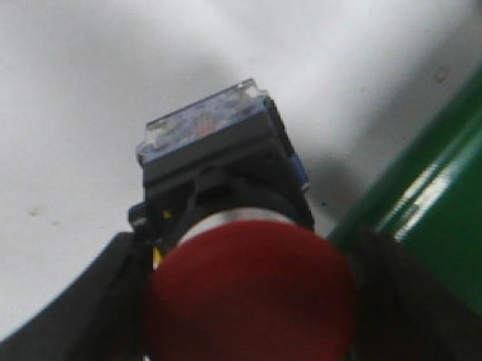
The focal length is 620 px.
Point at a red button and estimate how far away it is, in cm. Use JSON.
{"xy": [251, 304], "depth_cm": 10.2}
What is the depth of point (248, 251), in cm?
10.1
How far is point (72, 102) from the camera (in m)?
0.214
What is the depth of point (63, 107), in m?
0.214
